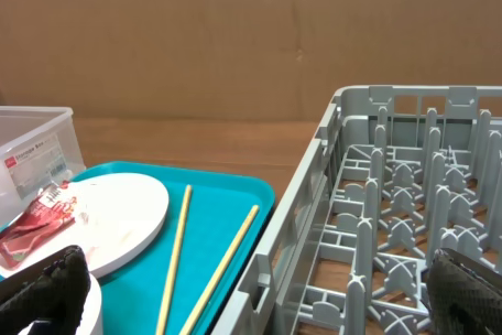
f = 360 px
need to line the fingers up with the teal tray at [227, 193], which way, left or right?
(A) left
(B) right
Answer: A
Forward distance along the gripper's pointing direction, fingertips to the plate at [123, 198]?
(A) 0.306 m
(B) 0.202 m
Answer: A
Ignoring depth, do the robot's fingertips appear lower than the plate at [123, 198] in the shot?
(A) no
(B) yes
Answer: B
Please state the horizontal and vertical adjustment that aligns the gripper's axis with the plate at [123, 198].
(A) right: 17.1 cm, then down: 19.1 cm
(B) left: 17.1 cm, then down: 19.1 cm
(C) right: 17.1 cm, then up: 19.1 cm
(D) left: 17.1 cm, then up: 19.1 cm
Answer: B
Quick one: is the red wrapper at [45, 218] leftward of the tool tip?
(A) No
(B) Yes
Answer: B
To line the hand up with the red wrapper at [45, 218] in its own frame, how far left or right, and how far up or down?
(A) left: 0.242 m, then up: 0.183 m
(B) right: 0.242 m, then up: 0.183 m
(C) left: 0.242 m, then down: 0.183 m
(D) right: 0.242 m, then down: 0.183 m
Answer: C
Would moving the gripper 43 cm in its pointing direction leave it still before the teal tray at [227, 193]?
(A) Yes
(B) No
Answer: B
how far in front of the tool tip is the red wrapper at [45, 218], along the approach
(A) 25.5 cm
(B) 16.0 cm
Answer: A
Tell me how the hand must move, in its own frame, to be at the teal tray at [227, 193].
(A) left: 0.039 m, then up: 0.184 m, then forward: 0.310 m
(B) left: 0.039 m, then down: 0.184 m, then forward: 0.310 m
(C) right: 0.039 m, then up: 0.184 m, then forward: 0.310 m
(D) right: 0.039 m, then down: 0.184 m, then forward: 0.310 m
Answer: B
